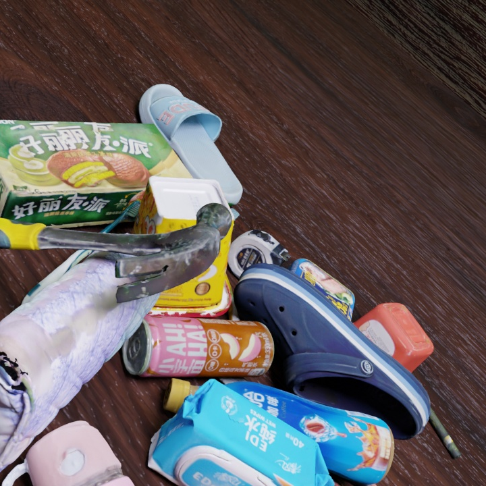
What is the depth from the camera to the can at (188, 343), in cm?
61.0
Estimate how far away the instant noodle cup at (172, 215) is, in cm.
63.7
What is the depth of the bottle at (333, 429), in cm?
58.8
